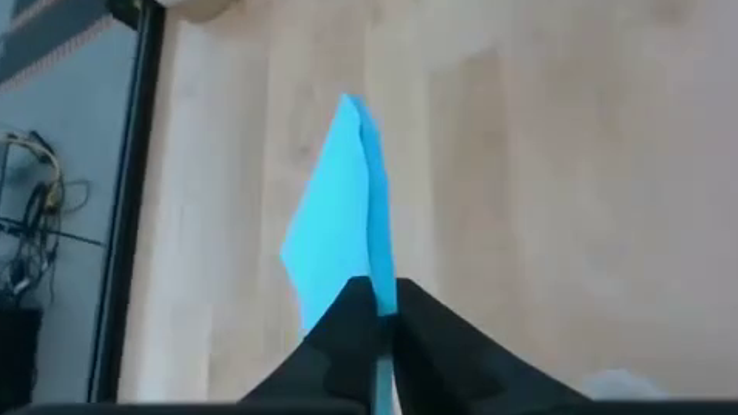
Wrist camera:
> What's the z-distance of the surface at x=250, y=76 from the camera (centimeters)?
~42.2 cm
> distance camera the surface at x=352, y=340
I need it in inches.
~3.0 in
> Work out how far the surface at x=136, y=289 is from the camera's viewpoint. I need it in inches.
~17.1 in
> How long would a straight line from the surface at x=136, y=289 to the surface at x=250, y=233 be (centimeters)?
~14.3 cm
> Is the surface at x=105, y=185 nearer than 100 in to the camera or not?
Yes
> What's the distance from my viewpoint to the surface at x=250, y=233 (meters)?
~0.374 m
